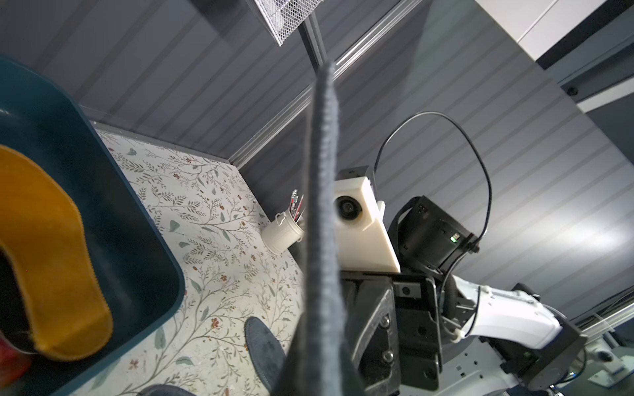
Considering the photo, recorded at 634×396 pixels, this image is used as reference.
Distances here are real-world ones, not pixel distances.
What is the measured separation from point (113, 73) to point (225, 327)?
44.9cm

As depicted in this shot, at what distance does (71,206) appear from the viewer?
0.261 metres

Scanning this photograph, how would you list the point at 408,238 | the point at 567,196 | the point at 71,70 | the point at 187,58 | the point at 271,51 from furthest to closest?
1. the point at 567,196
2. the point at 271,51
3. the point at 187,58
4. the point at 71,70
5. the point at 408,238

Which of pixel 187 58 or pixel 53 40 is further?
pixel 187 58

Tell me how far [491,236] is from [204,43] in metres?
0.873

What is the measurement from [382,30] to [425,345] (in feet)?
2.759

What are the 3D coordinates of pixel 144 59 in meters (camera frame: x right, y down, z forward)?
(-0.306, -0.231, 0.393)

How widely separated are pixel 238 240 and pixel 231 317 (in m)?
0.190

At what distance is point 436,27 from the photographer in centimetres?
69.8

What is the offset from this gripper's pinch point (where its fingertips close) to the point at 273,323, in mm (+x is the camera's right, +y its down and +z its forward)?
(-93, 205, 384)

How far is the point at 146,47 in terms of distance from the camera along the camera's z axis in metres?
0.381

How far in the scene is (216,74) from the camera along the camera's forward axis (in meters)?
0.506

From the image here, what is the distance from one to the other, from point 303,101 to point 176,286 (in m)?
0.668

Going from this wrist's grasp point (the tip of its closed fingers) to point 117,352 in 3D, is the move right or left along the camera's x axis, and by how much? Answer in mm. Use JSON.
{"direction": "left", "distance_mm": 170}

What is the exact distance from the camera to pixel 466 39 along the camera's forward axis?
68.2 centimetres

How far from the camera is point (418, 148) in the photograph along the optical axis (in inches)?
27.85

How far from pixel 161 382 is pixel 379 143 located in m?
0.714

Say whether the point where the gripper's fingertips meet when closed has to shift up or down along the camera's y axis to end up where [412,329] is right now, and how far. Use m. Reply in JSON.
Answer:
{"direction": "down", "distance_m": 0.037}

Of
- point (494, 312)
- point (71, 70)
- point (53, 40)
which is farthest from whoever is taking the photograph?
point (71, 70)

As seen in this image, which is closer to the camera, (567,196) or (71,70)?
(71,70)

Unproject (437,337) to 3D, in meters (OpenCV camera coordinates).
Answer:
(0.082, 0.089, 0.151)

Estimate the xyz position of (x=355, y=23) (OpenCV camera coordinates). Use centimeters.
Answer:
(11.4, -48.4, 66.0)

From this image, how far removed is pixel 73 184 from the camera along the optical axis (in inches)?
11.32

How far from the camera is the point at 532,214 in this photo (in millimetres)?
645

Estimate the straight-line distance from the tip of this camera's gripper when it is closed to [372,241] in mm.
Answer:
78

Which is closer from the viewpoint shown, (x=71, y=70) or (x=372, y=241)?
(x=372, y=241)

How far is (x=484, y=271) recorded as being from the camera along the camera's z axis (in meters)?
0.668
